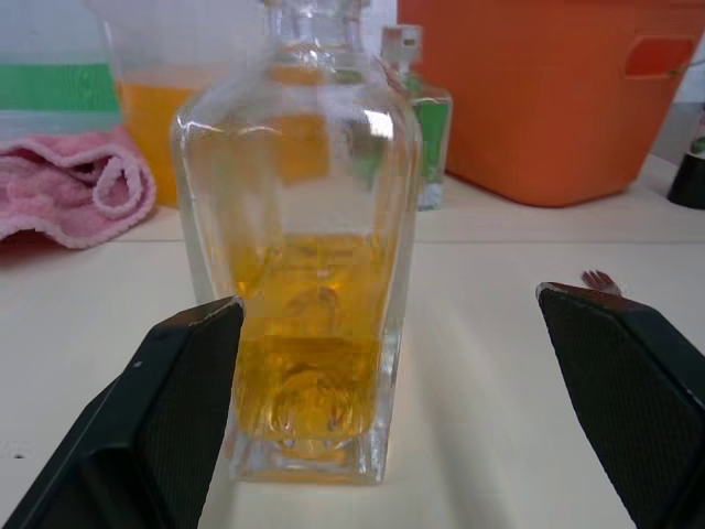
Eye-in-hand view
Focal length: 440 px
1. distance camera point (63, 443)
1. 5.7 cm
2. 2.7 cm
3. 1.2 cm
1
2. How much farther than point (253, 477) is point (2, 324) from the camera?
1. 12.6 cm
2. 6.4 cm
2
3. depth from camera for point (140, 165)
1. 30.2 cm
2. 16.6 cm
1
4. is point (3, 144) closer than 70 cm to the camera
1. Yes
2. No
1
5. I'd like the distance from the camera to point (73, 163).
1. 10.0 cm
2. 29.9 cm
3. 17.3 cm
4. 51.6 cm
2
